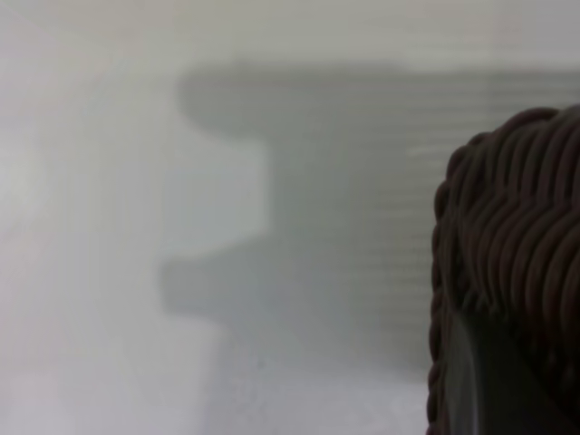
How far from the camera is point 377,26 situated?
221 mm

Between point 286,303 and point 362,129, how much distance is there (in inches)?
3.09

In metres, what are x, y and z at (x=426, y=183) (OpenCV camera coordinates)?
(0.054, -0.017, 0.229)

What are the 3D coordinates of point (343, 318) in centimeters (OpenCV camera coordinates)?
(2.0, 4.0, 23.4)

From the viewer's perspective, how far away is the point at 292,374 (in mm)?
236

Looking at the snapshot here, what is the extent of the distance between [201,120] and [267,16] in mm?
48

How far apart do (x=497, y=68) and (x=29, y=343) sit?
220mm

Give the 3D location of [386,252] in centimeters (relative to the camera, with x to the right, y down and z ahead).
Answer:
(3.8, 1.2, 23.1)

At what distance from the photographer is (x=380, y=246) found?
0.757ft

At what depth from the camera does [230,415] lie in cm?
23.6

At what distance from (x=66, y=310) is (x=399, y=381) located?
0.141m

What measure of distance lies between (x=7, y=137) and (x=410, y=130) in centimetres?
15.9

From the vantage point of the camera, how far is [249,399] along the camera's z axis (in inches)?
9.29

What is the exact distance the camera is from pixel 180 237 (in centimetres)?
22.7

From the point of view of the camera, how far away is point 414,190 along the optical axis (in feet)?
0.751

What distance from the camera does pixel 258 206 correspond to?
0.744 feet

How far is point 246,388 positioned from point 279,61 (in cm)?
13.6

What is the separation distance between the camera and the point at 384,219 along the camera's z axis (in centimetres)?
23.0
